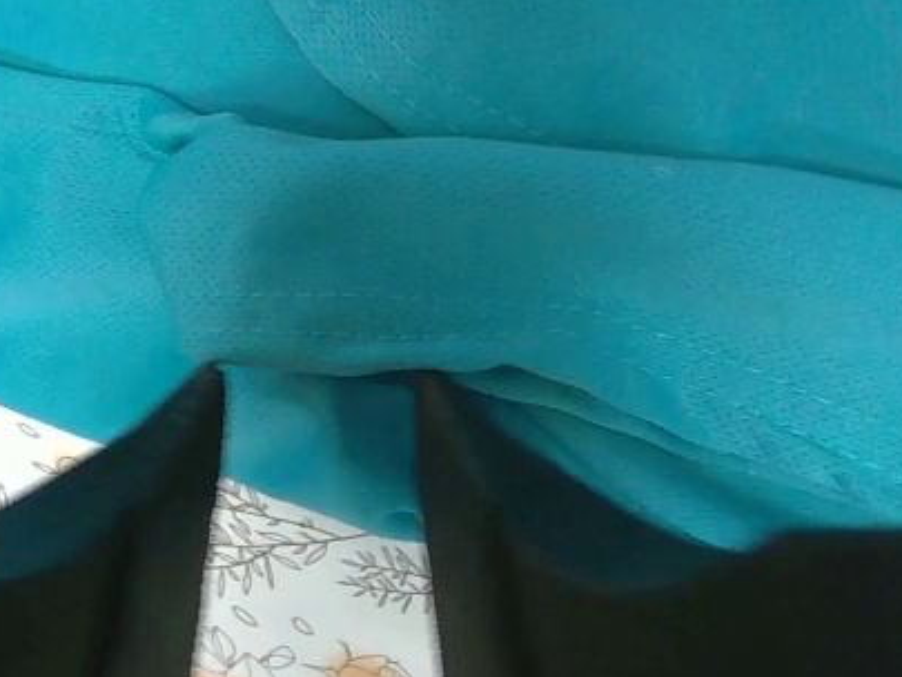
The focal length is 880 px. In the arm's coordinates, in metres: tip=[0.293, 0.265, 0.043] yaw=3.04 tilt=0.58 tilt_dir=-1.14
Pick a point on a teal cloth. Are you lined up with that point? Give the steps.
Teal cloth: pixel (575, 70)
Going straight down, the gripper lands at: (317, 382)
Gap right in the picture ≈ 0.036 m
Gap up in the picture ≈ 0.052 m
Picture right, in the arm's axes = (cos(yaw), sin(yaw)) = (cos(3.04), sin(3.04)) = (-0.995, 0.101)
Picture up, in the arm's axes = (-sin(yaw), cos(yaw)) = (-0.101, -0.995)
Move = gap right × picture right + gap up × picture up = 0.036 × (-0.995, 0.101) + 0.052 × (-0.101, -0.995) = (-0.041, -0.048) m
New position = tip + move = (0.293, 0.265) + (-0.041, -0.048) = (0.252, 0.217) m
Distance to move = √((-0.041)² + (-0.048)²) = 0.063 m
Lined up (within 0.02 m)? 0.063 ≥ 0.02, so no
